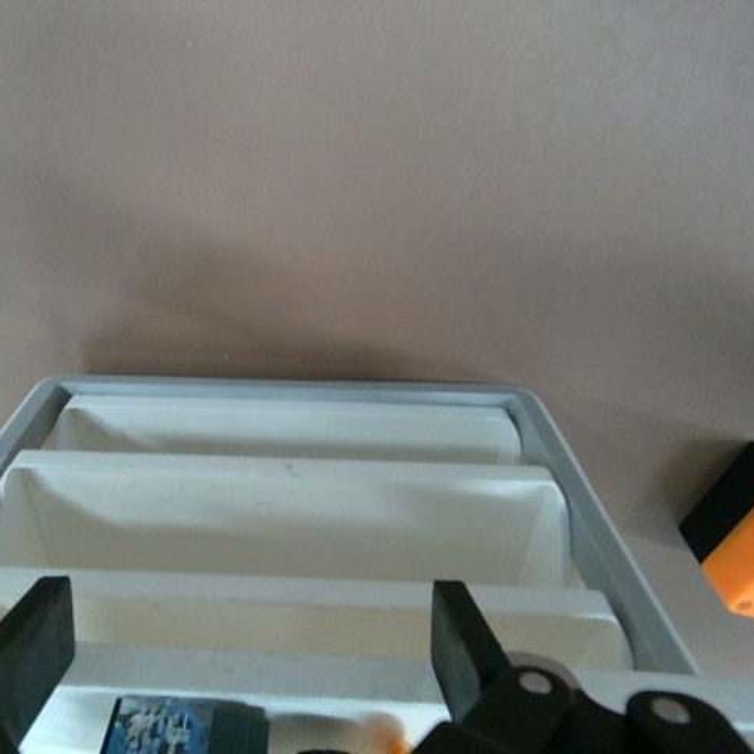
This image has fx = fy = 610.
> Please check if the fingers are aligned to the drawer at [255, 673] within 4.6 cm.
yes
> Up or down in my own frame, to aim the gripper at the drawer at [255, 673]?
It's down.
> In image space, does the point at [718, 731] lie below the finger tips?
Yes.
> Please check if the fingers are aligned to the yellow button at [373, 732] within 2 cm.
no
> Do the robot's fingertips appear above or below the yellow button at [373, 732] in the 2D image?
In the 2D image, the robot's fingertips are above the yellow button at [373, 732].
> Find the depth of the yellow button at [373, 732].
The depth is 17.2 cm.
